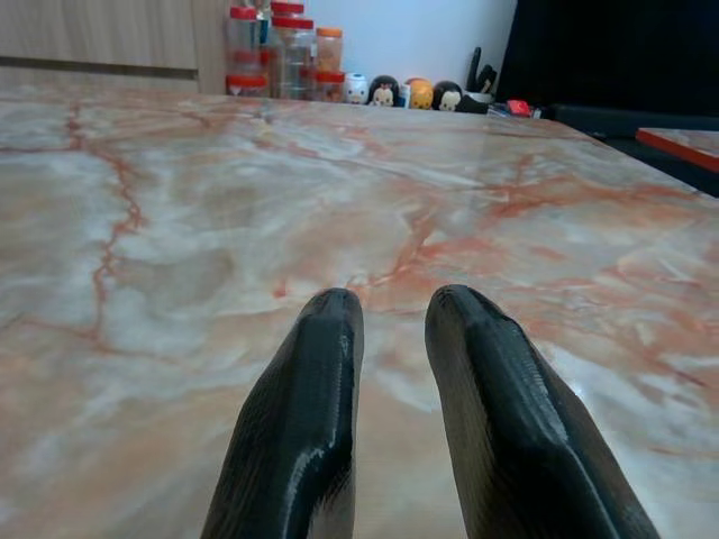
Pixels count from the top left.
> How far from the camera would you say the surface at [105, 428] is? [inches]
6.7
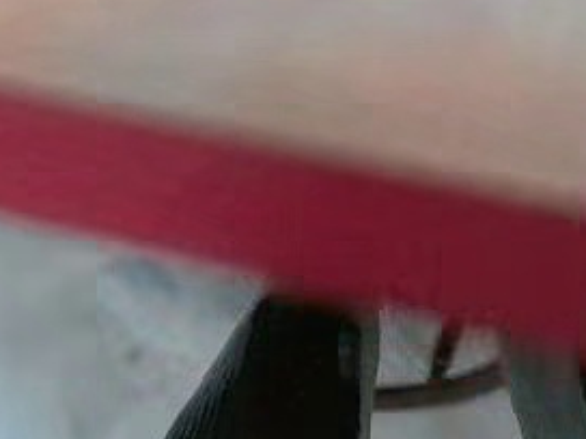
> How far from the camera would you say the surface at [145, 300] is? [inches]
36.5
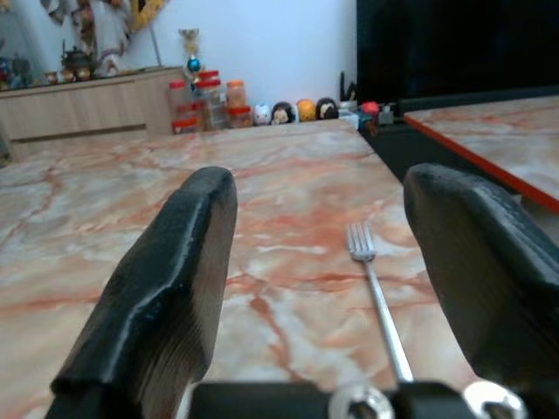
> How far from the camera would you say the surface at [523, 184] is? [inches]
18.8
